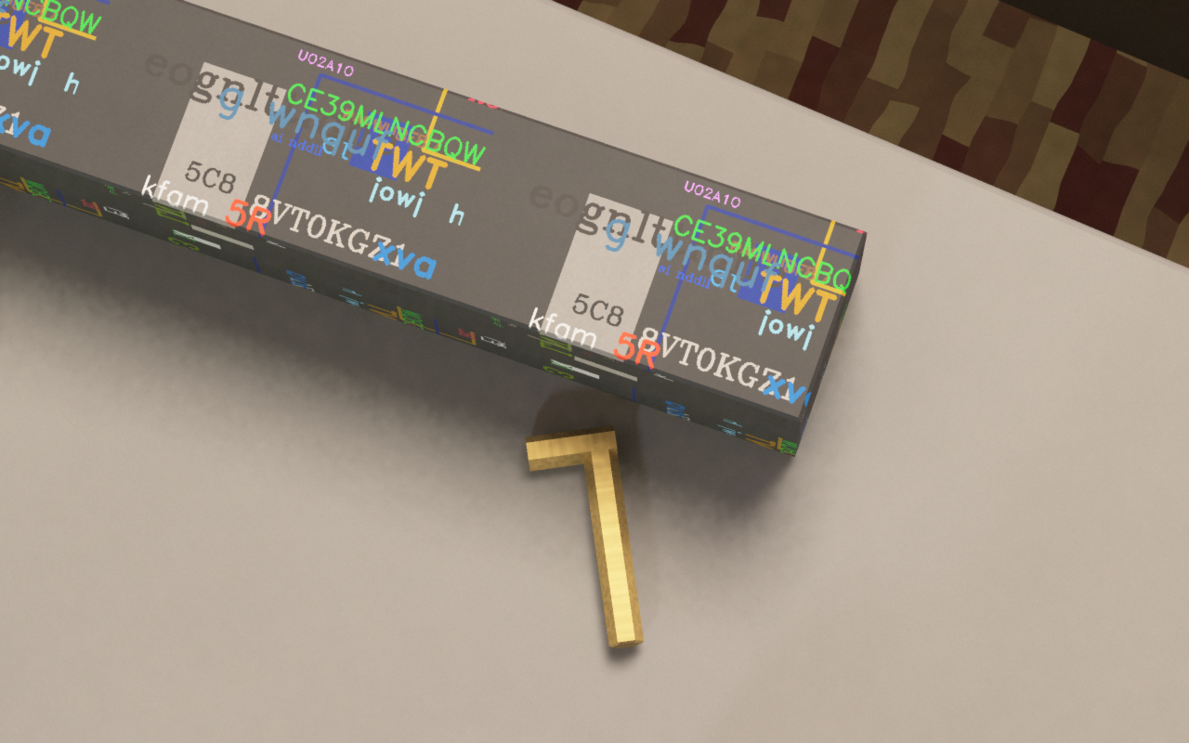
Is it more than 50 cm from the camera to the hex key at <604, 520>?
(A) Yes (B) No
(A) Yes
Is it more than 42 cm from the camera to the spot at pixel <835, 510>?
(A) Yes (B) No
(A) Yes
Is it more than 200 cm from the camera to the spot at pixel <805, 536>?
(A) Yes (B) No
(B) No
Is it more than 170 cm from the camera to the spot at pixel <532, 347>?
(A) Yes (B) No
(B) No
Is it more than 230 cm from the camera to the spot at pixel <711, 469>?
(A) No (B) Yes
(A) No
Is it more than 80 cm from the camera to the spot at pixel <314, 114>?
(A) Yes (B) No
(A) Yes
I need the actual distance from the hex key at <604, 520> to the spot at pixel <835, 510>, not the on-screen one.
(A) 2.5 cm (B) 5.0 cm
(B) 5.0 cm
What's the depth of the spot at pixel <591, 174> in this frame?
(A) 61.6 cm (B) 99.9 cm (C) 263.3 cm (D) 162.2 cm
(B) 99.9 cm
